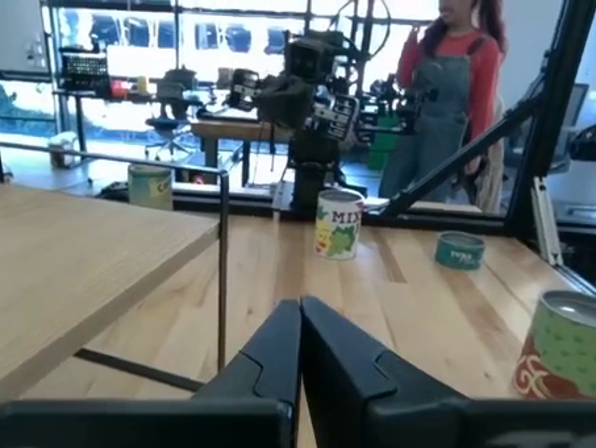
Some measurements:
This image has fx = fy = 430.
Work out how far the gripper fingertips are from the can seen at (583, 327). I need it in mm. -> ~306 mm
